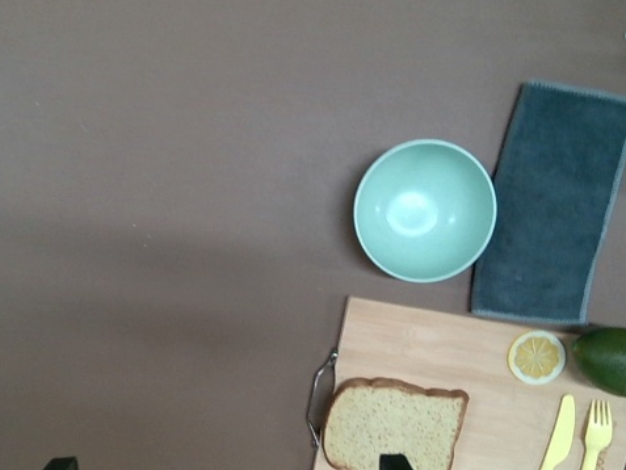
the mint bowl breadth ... 13.3 cm
